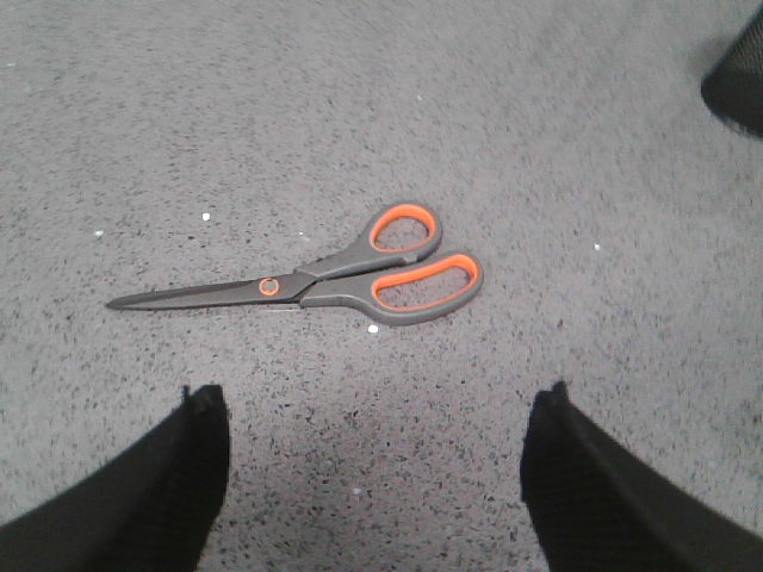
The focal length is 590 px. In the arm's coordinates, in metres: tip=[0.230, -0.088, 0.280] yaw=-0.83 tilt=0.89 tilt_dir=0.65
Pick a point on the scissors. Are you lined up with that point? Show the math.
Scissors: at (342, 279)
Going straight down, the gripper lands at: (323, 528)
Error right in the image: about 0.002 m
Error up in the image: about 0.123 m
Image right, in the arm's axes = (cos(yaw), sin(yaw)) = (cos(-0.83), sin(-0.83)) = (0.675, -0.738)
Image up, in the arm's axes = (-sin(yaw), cos(yaw)) = (0.738, 0.675)
Move = error right * image right + error up * image up = 0.002 * (0.675, -0.738) + 0.123 * (0.738, 0.675) = (0.092, 0.082) m
New position = tip + move = (0.230, -0.088) + (0.092, 0.082) = (0.322, -0.006) m
Length of the move = sqrt(0.092^2 + 0.082^2) = 0.123 m
Lined up (within 0.02 m)? 0.123 >= 0.02, so no
